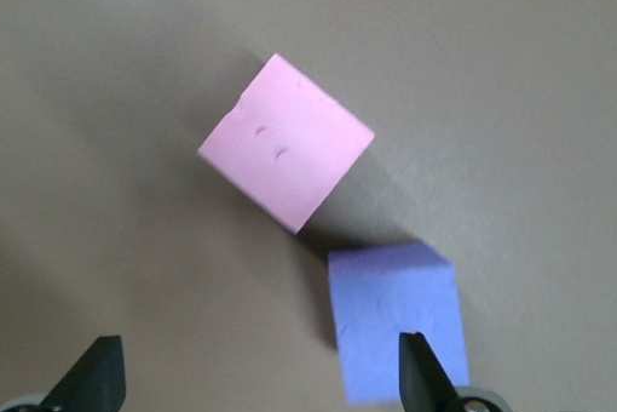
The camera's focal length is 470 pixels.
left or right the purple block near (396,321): right
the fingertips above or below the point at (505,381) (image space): above
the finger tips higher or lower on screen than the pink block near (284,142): lower
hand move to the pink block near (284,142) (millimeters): 8 right / 65 up / 63 forward
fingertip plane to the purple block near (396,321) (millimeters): 50
